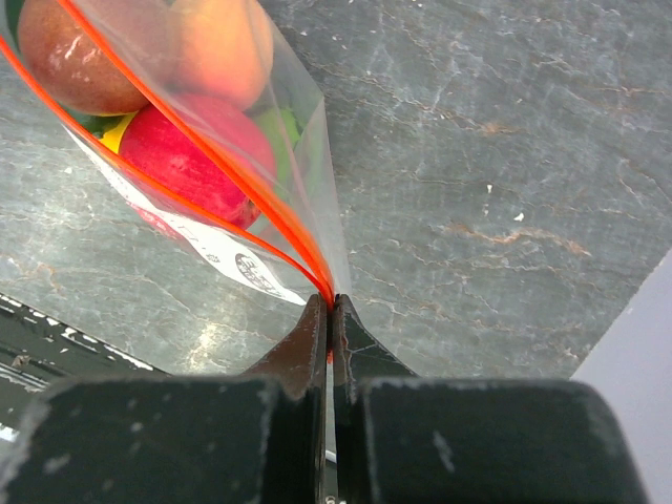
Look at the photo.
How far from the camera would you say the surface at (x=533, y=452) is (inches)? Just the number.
1.2
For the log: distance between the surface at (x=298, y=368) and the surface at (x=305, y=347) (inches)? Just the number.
0.5
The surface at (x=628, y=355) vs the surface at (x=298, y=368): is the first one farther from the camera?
yes
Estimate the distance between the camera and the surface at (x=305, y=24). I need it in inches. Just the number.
13.4
